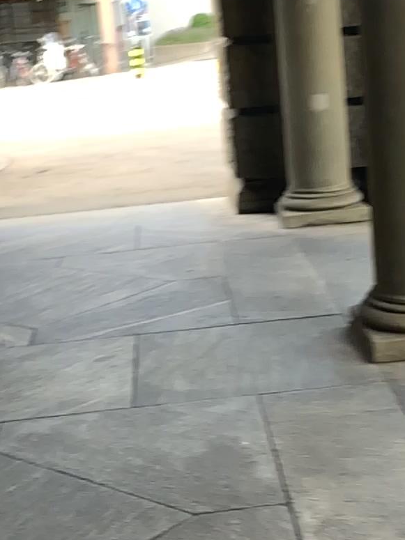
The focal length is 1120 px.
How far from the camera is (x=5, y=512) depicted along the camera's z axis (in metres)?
3.45

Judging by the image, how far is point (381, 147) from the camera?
14.9ft

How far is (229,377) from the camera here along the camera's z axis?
14.7 feet

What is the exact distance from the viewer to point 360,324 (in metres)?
4.63

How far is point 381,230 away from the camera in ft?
15.2

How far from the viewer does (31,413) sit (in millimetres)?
4283

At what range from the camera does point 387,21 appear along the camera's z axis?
14.4 ft

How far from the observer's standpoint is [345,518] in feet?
10.5
